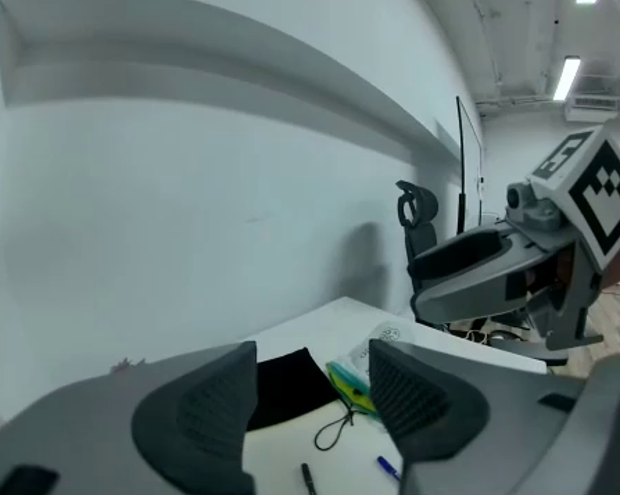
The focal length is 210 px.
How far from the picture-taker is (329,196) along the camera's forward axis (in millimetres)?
704

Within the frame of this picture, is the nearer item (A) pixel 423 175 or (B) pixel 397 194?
(B) pixel 397 194

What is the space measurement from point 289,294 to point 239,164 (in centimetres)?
40.4

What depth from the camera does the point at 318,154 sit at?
0.65m

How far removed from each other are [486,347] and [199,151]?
0.78 m

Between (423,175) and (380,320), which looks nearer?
(380,320)

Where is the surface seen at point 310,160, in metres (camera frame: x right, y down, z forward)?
(-0.001, -0.276, 0.627)

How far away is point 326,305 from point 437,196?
4.846ft

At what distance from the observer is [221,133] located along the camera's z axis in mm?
439

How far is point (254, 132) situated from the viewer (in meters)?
0.49

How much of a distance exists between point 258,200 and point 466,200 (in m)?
1.13

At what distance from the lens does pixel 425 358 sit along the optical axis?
7.0 centimetres

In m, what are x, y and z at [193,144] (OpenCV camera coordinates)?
(-0.262, -0.228, 0.405)

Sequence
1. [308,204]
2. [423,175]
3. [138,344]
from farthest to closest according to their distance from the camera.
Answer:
1. [423,175]
2. [308,204]
3. [138,344]

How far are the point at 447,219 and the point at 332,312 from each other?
1845 mm

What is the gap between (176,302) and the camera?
426 millimetres

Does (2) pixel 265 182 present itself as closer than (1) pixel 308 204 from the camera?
Yes

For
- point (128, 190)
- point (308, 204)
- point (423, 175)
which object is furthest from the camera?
point (423, 175)

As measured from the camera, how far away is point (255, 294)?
0.56 m

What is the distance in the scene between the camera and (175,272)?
419mm

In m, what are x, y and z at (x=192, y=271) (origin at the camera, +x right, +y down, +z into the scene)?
(-0.270, 0.055, 0.444)

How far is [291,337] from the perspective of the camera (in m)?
0.49

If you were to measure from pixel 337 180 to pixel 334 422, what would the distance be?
68.4cm
